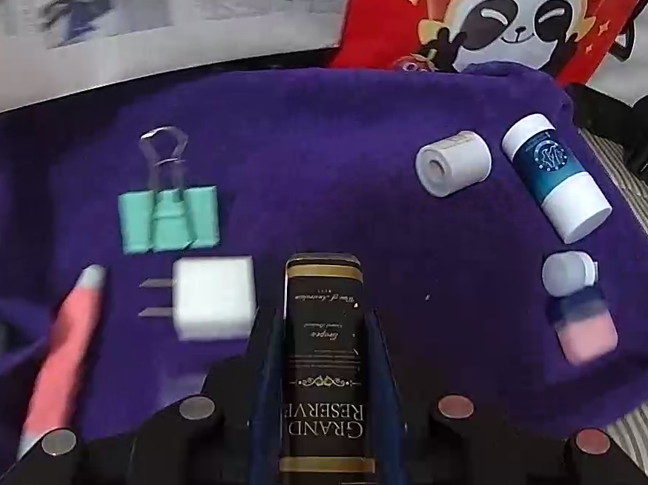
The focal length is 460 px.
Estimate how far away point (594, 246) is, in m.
0.241
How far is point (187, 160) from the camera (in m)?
0.222
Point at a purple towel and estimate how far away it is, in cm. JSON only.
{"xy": [331, 136], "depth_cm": 24.9}
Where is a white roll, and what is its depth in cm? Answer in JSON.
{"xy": [454, 164], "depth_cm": 22.7}
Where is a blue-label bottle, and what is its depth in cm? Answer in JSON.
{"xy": [555, 177], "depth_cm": 23.3}
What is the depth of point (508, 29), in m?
0.256
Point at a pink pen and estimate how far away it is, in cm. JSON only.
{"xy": [64, 351], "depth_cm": 14.7}
